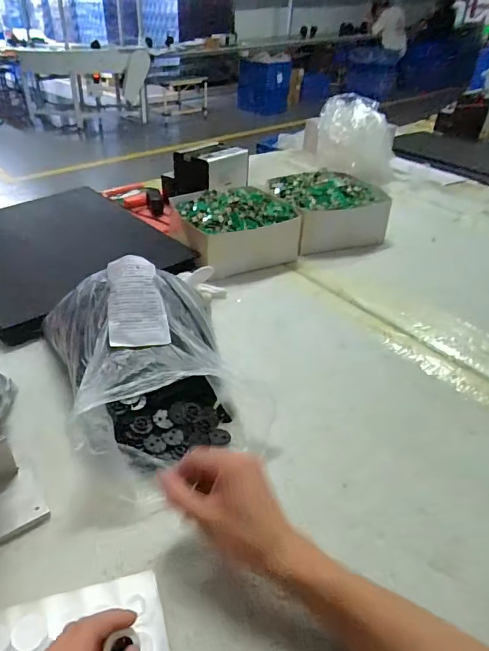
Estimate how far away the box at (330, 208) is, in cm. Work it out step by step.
Opposite edges: (274, 195), (388, 195)
Physical size ≈ 24.9 cm
Size in the image = 388 − 274 = 114 px
Focal length ≈ 450 px
Depth = focal length × physical size / size in the image = 450 × 24.9 / 114 = 98.3 cm
